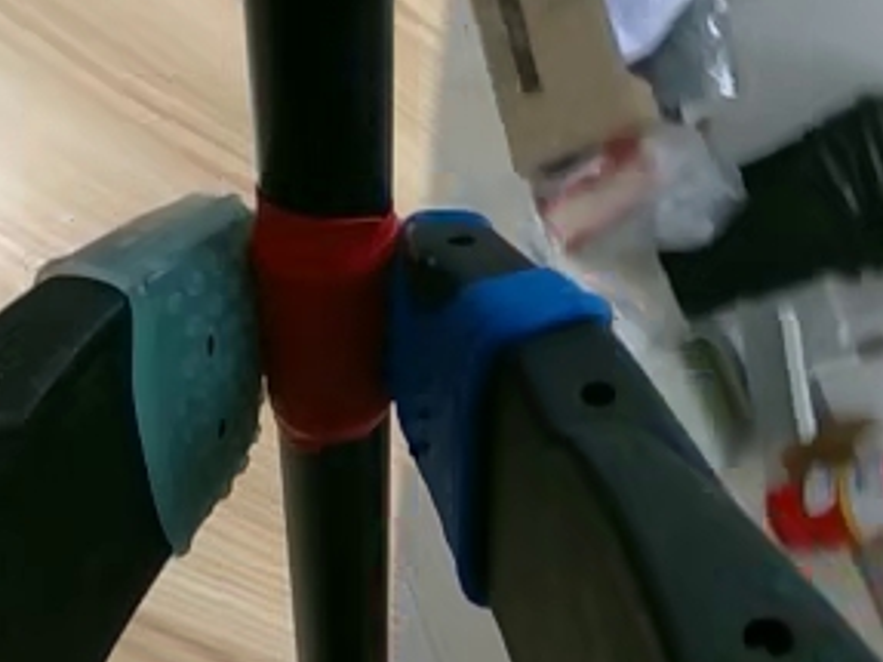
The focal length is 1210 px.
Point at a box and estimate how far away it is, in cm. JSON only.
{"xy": [564, 90], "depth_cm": 210.5}
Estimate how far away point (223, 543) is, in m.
0.411
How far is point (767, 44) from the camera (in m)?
2.439
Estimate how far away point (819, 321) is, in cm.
245.7
